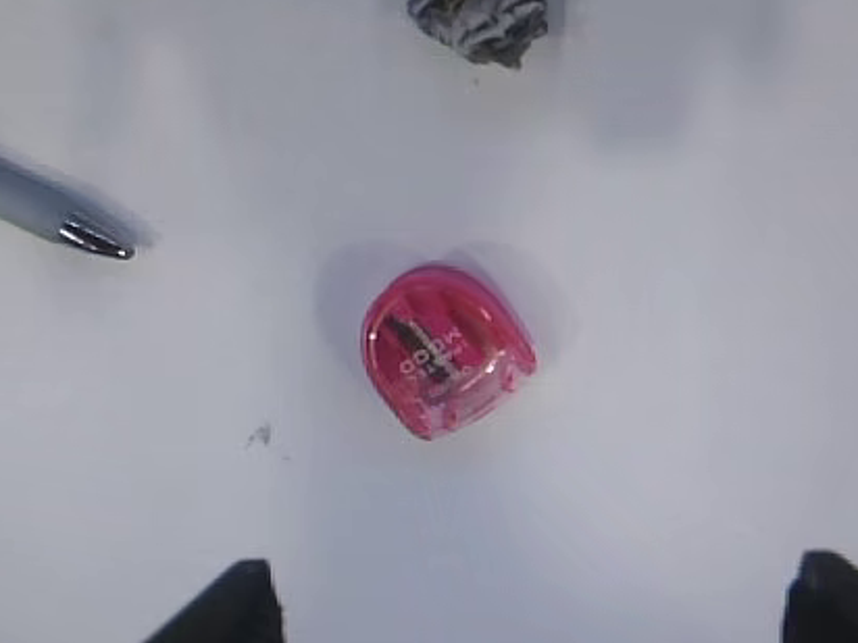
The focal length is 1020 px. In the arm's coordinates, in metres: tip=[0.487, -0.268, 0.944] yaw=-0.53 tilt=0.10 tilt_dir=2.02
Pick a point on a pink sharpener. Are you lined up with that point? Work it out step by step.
Pink sharpener: at (444, 348)
Going straight down, the gripper lands at: (561, 259)
Error right in the picture ≈ -0.028 m
Error up in the picture ≈ -0.019 m
Picture right, in the arm's axes = (cos(yaw), sin(yaw)) = (cos(-0.53), sin(-0.53)) = (0.863, -0.506)
Picture up, in the arm's axes = (-sin(yaw), cos(yaw)) = (0.506, 0.863)
Move = error right × picture right + error up × picture up = -0.028 × (0.863, -0.506) + (-0.019) × (0.506, 0.863) = (-0.034, -0.002) m
Goal = tip + move = (0.487, -0.268) + (-0.034, -0.002) = (0.453, -0.270) m
Length of the move = √((-0.034)² + (-0.002)²) = 0.034 m
Lined up (within 0.02 m)? 0.034 ≥ 0.02, so no
